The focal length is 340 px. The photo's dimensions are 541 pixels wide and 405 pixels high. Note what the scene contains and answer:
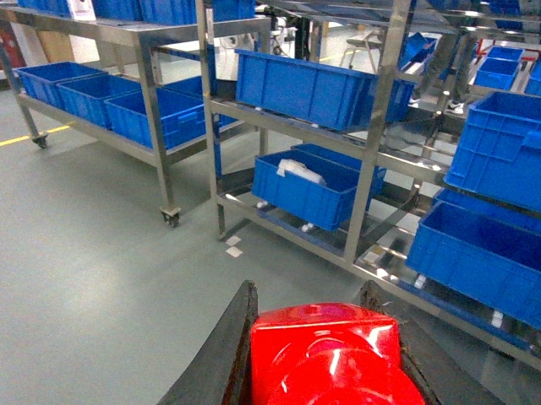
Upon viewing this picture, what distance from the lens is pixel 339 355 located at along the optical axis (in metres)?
0.065

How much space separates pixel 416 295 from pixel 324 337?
108.7 centimetres

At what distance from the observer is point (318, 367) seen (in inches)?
2.74

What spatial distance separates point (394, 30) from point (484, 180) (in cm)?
39.5

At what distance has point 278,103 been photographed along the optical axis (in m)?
1.107

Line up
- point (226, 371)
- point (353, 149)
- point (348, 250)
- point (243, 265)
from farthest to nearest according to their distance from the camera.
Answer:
point (243, 265) → point (348, 250) → point (353, 149) → point (226, 371)

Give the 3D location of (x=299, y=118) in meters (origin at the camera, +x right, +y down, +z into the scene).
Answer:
(0.079, -0.292, 1.070)

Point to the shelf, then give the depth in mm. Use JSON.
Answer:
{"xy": [372, 160], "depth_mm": 918}

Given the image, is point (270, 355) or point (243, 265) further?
point (243, 265)

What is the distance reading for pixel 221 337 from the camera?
75 millimetres

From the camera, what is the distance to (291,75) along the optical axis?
1045mm

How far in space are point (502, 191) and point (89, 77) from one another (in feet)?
7.172

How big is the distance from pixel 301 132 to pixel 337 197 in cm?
30.3

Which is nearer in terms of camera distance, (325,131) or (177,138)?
(325,131)

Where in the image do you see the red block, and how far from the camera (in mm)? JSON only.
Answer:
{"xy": [325, 355], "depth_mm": 65}

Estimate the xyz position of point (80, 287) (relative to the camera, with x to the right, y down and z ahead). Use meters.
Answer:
(-0.782, 0.309, 1.368)

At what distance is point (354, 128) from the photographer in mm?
1057

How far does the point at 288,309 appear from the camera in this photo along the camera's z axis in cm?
8.2

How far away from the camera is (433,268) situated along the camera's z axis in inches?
42.65
